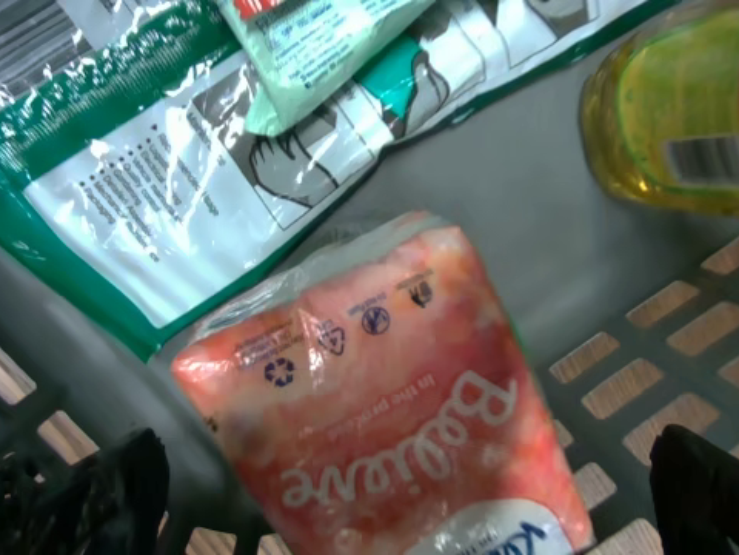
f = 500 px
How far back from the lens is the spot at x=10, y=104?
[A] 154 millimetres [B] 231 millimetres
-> [A]
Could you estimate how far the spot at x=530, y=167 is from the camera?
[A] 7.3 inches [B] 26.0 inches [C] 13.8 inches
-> [A]
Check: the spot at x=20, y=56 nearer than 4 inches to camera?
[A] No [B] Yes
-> [A]
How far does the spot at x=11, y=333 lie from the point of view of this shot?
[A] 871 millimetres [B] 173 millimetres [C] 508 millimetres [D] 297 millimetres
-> [B]
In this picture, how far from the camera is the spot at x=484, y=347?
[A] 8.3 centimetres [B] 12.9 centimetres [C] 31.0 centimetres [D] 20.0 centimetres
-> [A]
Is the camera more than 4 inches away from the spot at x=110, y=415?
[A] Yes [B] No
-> [A]
